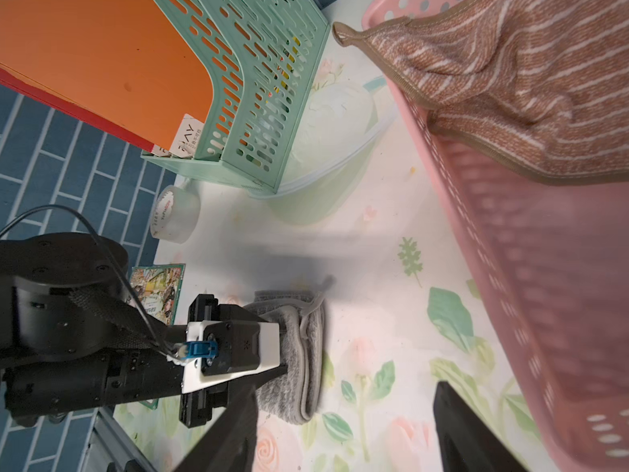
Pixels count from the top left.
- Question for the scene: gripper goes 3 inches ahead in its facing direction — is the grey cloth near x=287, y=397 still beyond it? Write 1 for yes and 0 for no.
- 1
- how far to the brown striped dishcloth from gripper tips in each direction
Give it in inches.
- right by 6.6 inches, up by 3.7 inches, forward by 6.3 inches
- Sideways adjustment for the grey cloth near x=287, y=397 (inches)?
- left by 2.2 inches
